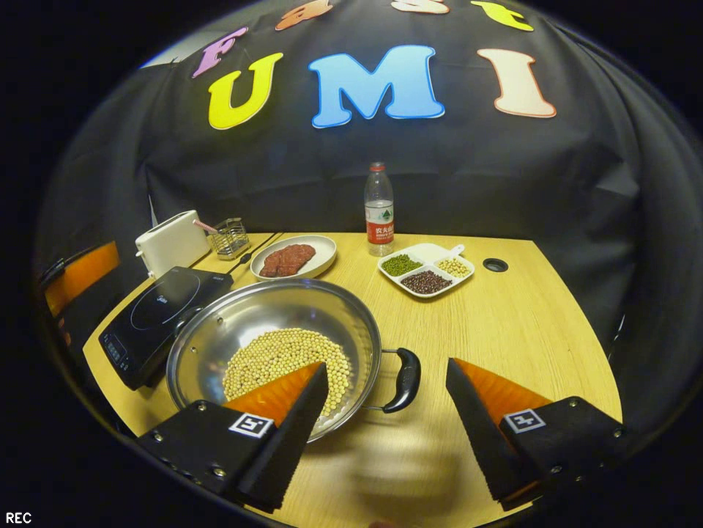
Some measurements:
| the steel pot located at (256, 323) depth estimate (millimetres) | 320 |
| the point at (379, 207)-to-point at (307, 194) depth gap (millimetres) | 178 |
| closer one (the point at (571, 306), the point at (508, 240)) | point at (571, 306) |
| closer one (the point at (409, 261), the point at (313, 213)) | point at (409, 261) |
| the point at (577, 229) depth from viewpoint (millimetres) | 369 |
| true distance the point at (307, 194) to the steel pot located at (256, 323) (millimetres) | 452 |
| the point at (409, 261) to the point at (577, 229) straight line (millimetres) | 456 |
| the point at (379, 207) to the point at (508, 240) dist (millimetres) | 345 |
